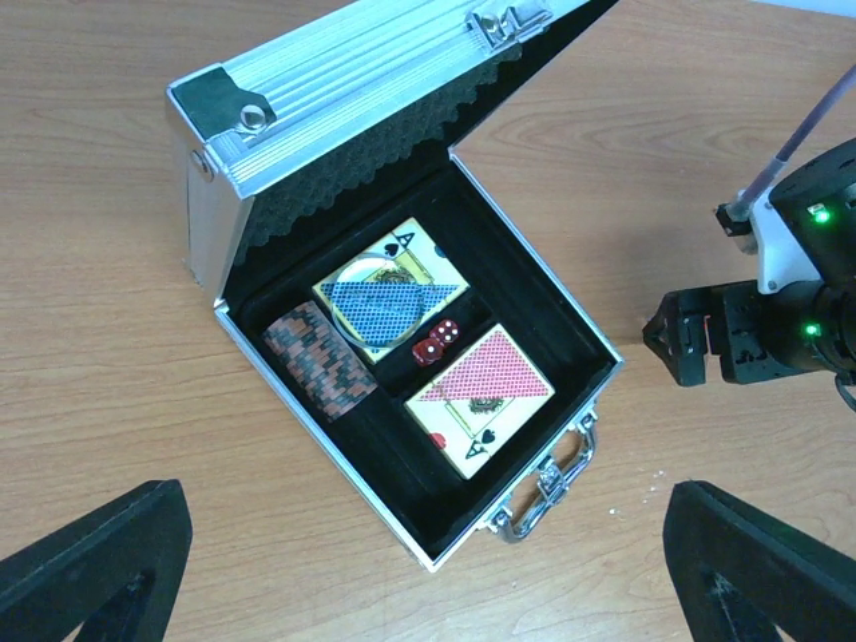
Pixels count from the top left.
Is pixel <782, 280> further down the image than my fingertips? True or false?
False
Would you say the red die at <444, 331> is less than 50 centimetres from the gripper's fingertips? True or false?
True
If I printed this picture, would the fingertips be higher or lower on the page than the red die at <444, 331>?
Lower
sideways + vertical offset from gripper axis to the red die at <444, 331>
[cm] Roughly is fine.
Right: 1 centimetre; down: 9 centimetres
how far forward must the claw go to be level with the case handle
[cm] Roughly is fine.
21 centimetres
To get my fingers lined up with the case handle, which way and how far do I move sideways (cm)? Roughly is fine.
Right: 9 centimetres
